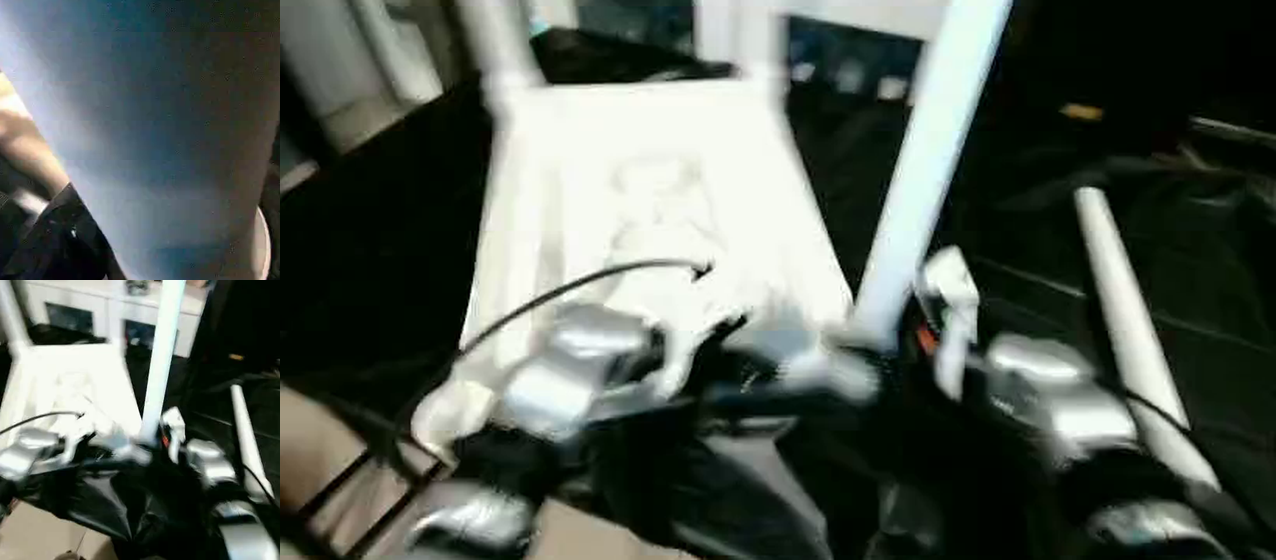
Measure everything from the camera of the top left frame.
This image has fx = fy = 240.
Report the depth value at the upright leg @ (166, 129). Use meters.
0.043m.
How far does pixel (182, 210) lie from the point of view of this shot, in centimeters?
5.4cm.
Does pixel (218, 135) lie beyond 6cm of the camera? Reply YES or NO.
NO.
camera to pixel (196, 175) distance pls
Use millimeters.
48mm.
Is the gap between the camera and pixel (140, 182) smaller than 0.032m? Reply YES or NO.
NO.
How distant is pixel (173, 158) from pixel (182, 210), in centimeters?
1.5cm.
